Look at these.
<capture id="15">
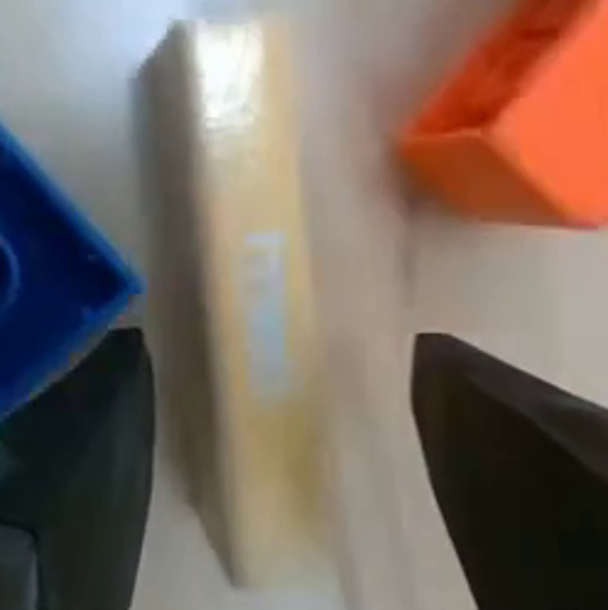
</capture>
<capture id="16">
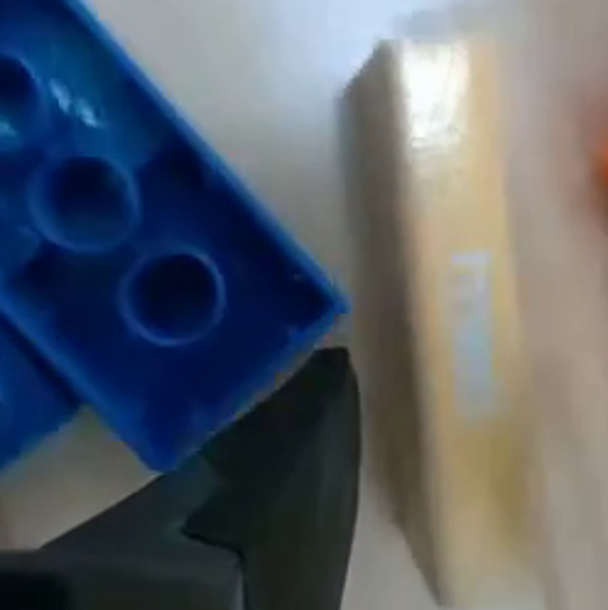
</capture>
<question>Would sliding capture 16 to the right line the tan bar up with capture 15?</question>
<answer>no</answer>
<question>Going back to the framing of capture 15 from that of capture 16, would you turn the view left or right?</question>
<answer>right</answer>
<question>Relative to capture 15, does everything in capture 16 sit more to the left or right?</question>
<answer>right</answer>
